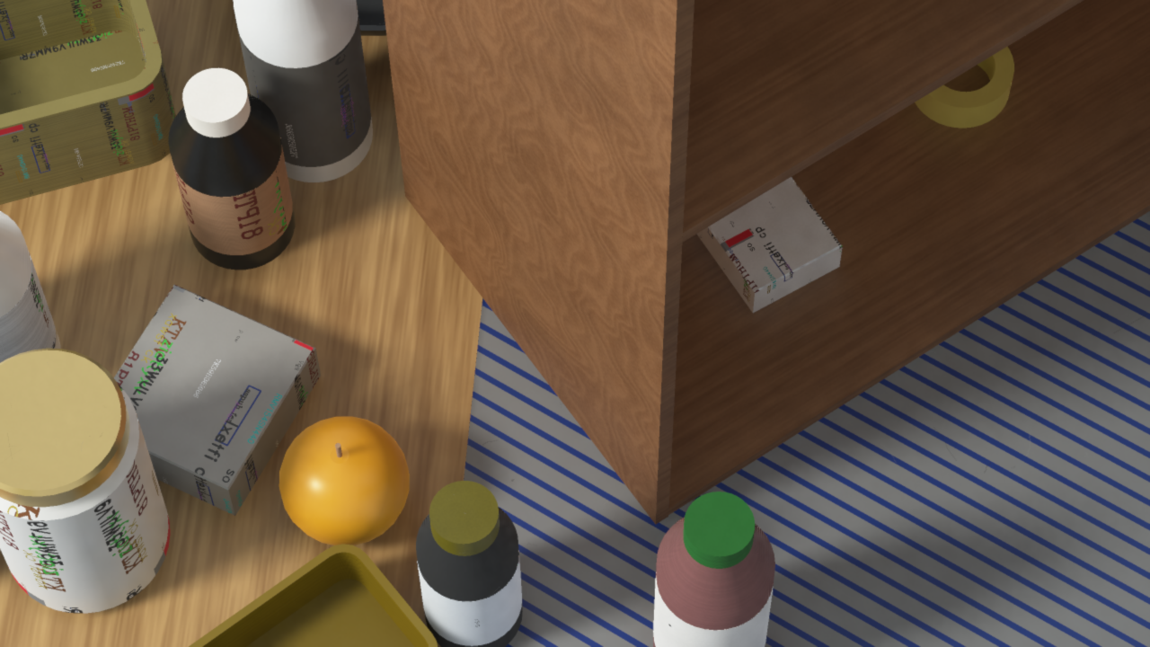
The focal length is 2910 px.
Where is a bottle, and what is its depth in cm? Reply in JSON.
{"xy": [469, 569], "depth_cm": 127.0}
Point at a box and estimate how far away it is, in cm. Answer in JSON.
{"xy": [215, 395], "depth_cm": 137.8}
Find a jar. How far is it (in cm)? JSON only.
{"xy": [75, 484], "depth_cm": 124.8}
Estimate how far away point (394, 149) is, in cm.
147.8
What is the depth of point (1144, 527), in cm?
137.6
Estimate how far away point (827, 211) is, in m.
1.450
